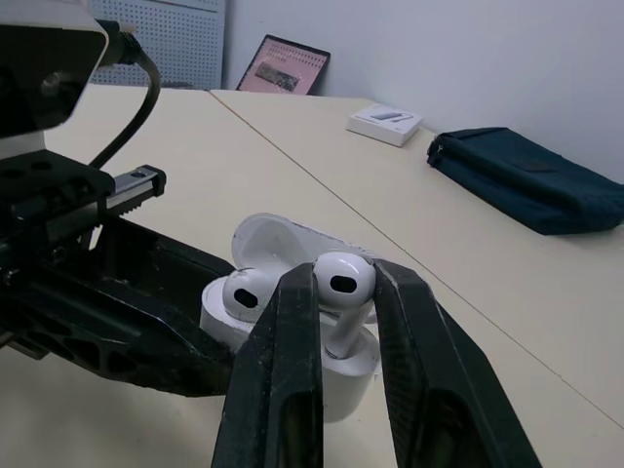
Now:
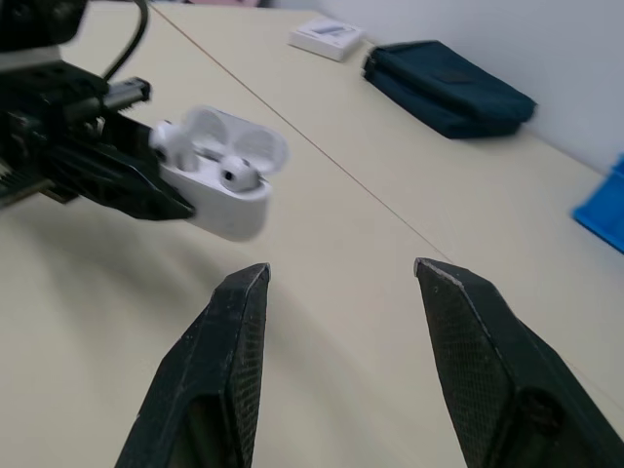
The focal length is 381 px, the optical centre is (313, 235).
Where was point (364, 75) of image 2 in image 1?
[429, 162]
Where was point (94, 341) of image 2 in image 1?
out of view
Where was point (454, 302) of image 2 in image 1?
on the gripper
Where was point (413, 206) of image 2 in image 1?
[524, 326]
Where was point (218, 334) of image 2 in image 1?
on the gripper
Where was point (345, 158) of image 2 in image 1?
[427, 259]
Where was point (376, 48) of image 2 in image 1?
[442, 134]
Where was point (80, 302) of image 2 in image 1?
out of view
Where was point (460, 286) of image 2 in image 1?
on the gripper
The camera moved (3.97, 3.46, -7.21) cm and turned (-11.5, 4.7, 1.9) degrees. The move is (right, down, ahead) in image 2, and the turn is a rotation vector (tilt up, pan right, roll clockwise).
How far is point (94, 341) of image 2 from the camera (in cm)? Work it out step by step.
Same point in image 1: out of view, so can't triangulate
Estimated depth ≈ 20.6 cm
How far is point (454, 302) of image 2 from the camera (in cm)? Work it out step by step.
Same point in image 1: it moves with the camera, so can't triangulate
Estimated depth ≈ 7.8 cm
